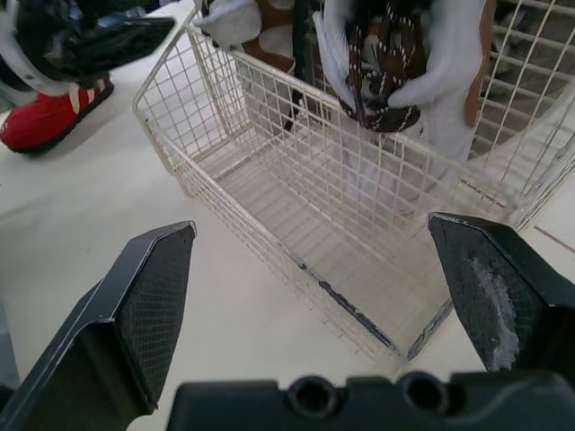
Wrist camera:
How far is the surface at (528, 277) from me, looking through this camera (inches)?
2.5 inches.

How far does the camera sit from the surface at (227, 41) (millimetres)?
206 millimetres.

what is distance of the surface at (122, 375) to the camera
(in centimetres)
6.4 centimetres.

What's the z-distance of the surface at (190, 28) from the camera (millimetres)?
239 millimetres.

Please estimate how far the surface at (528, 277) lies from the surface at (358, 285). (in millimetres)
221 millimetres.

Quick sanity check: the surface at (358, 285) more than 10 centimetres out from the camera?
Yes.

